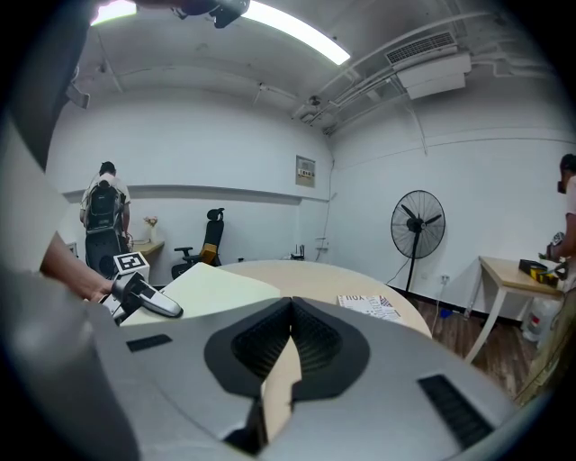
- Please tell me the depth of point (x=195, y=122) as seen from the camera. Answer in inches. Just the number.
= 54.0
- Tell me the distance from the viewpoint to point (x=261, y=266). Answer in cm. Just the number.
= 84.3
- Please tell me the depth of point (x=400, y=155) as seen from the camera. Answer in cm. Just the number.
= 152.7
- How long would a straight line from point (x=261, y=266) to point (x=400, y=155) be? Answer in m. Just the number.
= 2.358
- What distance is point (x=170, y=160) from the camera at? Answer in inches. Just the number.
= 51.1
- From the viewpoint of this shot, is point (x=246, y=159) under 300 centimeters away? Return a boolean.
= True
